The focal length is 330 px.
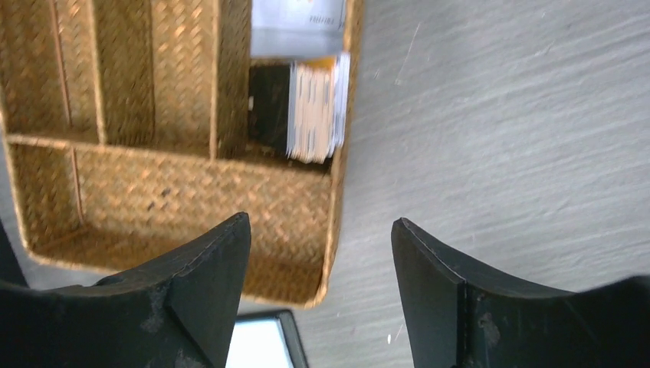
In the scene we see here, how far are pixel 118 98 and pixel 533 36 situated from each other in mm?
306

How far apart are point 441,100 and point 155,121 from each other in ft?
0.783

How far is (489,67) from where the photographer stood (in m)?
0.246

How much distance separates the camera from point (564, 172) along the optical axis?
25.8 centimetres

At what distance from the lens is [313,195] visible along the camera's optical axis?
28.7cm

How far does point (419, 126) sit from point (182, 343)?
0.229 meters

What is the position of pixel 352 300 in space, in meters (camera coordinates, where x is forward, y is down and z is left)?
(0.310, 0.108, -0.024)

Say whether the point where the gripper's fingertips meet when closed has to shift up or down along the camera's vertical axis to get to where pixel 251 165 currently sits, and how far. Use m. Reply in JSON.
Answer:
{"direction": "up", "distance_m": 0.030}

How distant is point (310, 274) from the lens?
0.935 ft

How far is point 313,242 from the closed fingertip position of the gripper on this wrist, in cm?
15.2

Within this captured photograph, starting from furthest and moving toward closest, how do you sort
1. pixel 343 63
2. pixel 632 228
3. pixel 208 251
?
pixel 632 228
pixel 343 63
pixel 208 251

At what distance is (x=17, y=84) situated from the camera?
0.247m

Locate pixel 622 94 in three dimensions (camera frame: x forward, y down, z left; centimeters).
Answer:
(24.0, -6.6, -21.6)

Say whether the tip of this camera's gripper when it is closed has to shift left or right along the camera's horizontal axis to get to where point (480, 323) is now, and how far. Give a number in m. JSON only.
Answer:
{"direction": "right", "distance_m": 0.033}

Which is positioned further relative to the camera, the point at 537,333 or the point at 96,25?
the point at 96,25

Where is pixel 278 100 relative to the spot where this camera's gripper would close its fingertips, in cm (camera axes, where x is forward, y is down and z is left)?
(6.4, -7.1, 2.8)

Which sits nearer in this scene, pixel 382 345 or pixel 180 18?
pixel 180 18

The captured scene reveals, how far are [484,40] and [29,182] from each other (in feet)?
1.211

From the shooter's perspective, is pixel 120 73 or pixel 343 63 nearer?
pixel 343 63

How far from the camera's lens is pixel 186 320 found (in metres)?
0.083

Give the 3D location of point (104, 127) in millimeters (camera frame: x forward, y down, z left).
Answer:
(231, -41, 156)

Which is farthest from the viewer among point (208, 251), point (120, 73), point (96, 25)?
point (120, 73)

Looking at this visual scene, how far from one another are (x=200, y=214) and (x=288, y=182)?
0.295ft

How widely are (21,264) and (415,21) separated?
0.453 meters

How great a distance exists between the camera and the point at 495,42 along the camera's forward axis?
0.792ft

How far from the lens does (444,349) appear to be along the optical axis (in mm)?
84

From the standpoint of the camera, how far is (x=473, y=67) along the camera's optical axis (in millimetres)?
247
